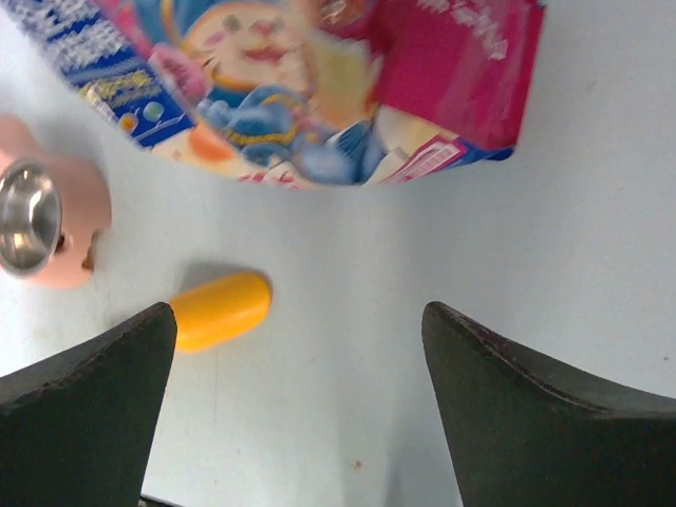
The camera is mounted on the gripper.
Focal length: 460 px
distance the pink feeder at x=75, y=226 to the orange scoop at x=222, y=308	8.0in
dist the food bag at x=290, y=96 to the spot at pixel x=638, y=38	10.0in
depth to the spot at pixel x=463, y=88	10.8in
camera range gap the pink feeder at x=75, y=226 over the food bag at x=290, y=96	9.5in
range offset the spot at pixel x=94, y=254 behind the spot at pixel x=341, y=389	4.5in
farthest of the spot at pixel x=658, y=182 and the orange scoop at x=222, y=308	the orange scoop at x=222, y=308
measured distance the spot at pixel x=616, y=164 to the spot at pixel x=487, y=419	11.5in
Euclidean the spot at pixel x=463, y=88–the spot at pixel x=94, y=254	17.4in
